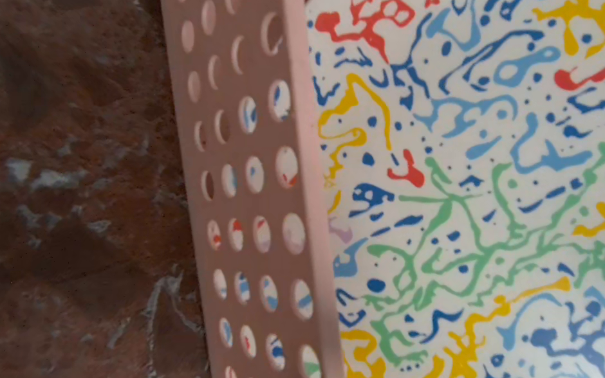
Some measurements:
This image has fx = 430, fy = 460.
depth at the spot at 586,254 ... 13.8 centimeters
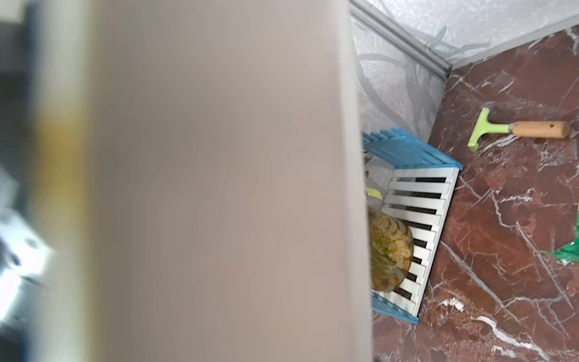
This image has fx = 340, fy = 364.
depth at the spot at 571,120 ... 43.1 centimeters
